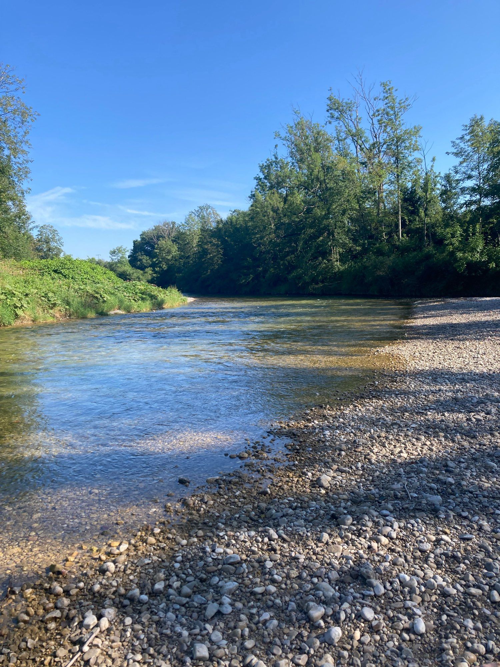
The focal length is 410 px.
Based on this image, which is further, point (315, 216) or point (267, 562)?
point (315, 216)

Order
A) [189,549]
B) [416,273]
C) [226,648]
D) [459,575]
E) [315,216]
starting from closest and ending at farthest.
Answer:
[226,648] → [459,575] → [189,549] → [416,273] → [315,216]

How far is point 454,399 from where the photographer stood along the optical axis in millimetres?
7648

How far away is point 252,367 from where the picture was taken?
1193cm

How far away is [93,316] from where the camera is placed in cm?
3012

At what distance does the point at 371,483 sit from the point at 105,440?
14.0 feet

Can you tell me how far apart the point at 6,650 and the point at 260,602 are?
1.80m

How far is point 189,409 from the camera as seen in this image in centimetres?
827

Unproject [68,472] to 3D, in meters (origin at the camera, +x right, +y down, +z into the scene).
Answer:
(-2.51, 1.92, 5.69)

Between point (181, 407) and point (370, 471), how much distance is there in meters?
4.41

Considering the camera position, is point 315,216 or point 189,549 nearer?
point 189,549

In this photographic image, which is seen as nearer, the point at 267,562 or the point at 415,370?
the point at 267,562

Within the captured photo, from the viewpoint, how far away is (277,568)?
350 centimetres

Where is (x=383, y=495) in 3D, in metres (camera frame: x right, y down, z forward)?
(1.49, 1.80, 4.59)

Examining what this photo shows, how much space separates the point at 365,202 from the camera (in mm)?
49844

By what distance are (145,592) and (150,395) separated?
6263 mm

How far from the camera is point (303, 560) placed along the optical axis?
357cm

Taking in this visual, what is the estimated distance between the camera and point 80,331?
70.8ft

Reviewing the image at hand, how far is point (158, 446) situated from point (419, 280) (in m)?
36.9

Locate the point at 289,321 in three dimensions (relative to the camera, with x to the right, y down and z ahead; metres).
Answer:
(2.27, -0.71, 23.89)

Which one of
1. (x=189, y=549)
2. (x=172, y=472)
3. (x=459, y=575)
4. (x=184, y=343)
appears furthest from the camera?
(x=184, y=343)

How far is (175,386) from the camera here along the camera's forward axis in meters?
10.2

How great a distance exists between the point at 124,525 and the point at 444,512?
10.8ft
